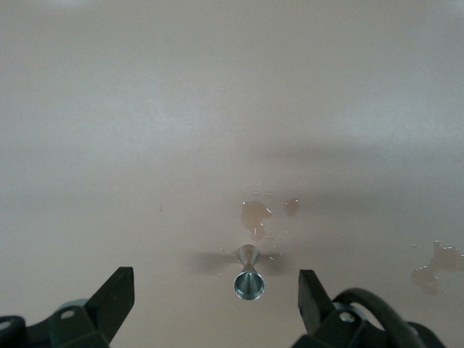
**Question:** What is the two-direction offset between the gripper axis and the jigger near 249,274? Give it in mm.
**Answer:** right by 33, then down by 117

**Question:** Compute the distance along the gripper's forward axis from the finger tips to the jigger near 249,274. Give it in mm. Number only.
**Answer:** 274

